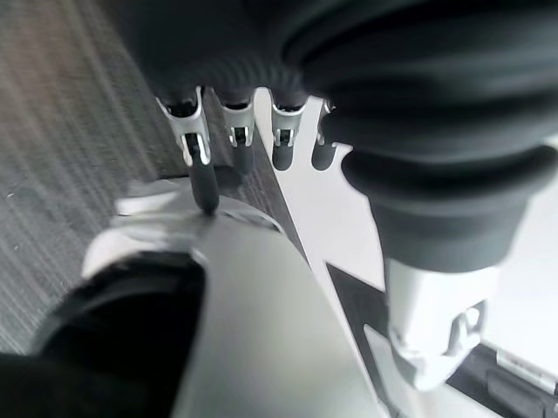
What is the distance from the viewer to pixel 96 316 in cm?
9.5

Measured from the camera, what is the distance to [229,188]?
669 millimetres

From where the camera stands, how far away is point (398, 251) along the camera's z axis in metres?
0.06

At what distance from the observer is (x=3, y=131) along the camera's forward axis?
495mm

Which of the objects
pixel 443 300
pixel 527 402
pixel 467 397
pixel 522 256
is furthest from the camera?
pixel 467 397

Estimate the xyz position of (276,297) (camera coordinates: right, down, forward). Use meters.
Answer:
(-0.003, 0.029, 0.107)

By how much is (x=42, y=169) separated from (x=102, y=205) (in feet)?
0.39

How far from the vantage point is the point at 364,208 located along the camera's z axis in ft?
1.47

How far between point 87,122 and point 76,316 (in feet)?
1.96

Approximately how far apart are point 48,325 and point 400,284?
3.82 inches

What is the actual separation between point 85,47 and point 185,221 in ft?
1.97

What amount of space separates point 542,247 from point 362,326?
0.53m

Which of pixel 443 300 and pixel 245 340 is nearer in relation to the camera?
pixel 443 300

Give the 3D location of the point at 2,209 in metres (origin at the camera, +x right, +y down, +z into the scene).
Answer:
(-0.539, -0.028, 0.516)

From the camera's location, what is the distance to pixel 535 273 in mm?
245

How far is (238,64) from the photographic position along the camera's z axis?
0.07 metres

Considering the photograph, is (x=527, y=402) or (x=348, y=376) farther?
(x=527, y=402)

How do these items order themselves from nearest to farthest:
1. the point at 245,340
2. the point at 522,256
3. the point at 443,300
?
the point at 443,300, the point at 245,340, the point at 522,256

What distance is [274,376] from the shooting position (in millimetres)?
84

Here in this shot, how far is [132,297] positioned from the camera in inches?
4.28

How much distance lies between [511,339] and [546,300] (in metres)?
0.08

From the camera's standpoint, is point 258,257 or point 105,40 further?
point 105,40

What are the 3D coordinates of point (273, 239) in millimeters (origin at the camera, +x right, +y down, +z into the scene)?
(-5, 7, 132)
